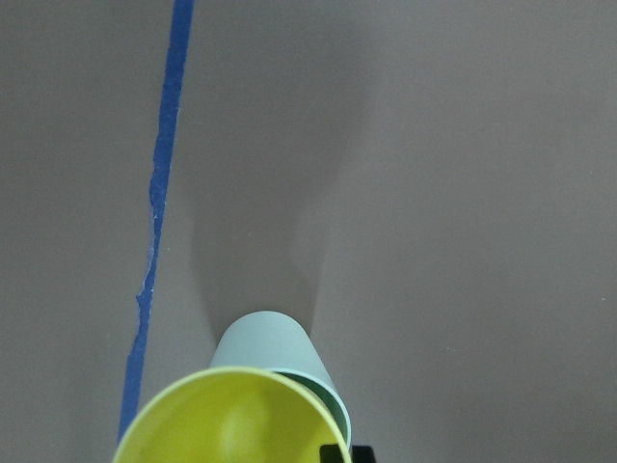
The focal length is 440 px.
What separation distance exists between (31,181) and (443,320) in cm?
26.4

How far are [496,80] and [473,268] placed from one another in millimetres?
117

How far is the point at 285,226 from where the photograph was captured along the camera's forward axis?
0.880ft

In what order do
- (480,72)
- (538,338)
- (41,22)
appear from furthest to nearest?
1. (538,338)
2. (480,72)
3. (41,22)

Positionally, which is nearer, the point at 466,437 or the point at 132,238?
the point at 132,238

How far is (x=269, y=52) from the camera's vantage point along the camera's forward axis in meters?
0.242

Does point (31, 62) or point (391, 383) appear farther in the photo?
point (391, 383)

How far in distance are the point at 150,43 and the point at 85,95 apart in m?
0.045

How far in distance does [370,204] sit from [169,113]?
0.127 m

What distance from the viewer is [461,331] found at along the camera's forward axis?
11.90 inches

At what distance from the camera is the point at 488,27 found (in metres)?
0.253

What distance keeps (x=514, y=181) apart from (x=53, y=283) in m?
0.286

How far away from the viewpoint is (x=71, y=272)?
259 millimetres

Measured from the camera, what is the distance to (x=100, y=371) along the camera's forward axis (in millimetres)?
277

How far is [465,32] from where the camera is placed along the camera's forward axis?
9.91 inches

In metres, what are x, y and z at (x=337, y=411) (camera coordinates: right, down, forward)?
(0.013, 0.084, 0.205)

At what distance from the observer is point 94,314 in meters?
0.267

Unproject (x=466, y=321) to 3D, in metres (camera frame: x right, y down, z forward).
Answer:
(0.107, 0.062, 0.301)

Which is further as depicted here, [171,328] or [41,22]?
[171,328]

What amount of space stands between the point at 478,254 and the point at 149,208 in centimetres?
20.7

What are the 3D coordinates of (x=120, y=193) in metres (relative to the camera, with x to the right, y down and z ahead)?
(-0.107, -0.021, 0.251)

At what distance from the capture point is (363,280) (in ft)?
0.931

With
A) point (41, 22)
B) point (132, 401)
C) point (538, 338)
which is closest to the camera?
point (41, 22)
